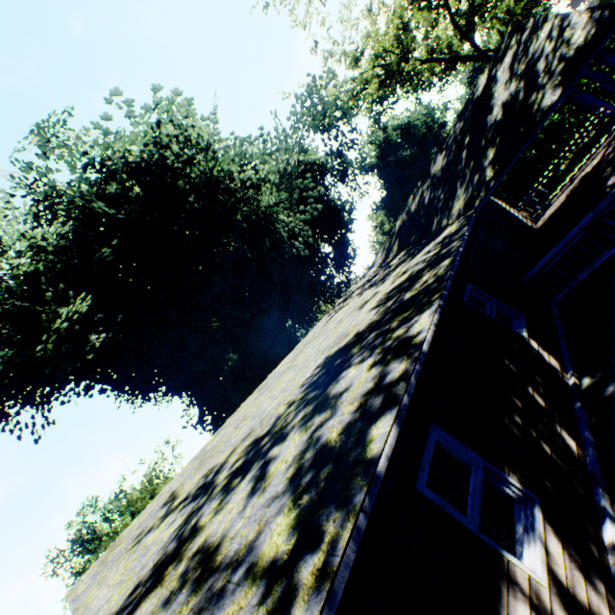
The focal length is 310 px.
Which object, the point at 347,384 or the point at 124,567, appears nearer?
the point at 347,384

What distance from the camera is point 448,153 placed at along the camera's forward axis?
11.7 m

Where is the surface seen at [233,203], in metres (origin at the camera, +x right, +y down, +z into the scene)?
(-3.87, -5.42, 15.99)

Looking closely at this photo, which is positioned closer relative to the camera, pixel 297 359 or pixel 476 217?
pixel 297 359

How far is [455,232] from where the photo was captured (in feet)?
24.6

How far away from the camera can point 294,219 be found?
53.9 ft

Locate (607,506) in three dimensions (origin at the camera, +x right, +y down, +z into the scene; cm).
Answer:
(412, 274, 422)

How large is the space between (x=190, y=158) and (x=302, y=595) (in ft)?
54.0

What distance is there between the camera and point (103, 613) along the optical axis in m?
3.54

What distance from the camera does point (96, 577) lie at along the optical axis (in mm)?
5027

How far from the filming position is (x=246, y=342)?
23.5m

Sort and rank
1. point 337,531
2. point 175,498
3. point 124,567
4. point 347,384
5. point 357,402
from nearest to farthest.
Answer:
point 337,531, point 357,402, point 347,384, point 124,567, point 175,498

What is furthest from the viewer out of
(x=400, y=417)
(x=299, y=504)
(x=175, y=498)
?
(x=175, y=498)

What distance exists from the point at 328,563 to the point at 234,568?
1.08 m

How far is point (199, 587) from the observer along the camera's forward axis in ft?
8.28

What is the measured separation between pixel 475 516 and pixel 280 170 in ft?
69.1

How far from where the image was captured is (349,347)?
560cm

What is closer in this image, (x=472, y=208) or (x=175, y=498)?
(x=175, y=498)

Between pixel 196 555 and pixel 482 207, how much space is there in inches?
659

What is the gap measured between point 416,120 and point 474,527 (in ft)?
298

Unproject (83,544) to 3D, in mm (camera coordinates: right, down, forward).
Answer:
(-55274, 58351, 75750)

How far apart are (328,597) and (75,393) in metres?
24.7

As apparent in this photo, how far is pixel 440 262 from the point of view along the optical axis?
5.95 metres
